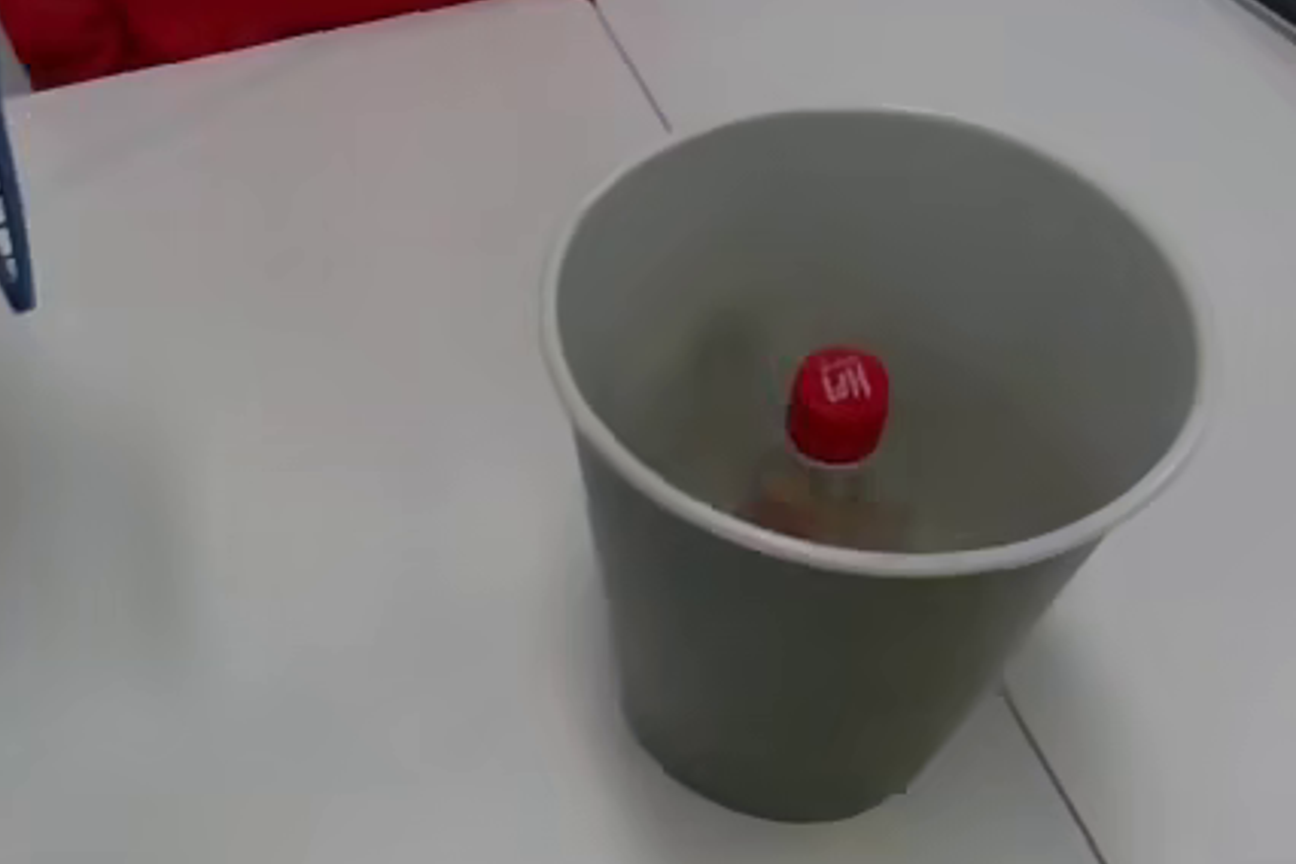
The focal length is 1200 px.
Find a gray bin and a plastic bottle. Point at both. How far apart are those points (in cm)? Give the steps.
Gray bin: at (780, 692), depth ≈ 40.4 cm
Plastic bottle: at (838, 424), depth ≈ 37.2 cm
Gap in the image plane ≈ 8.6 cm
Depth gap = 40.4 − 37.2 = 3.2 cm
Total distance = √(gap in the image plane² + depth gap²) = √(8.6² + 3.2²) = 9.2 cm
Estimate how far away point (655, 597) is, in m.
0.397
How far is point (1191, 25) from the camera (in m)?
0.821
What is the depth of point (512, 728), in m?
0.551
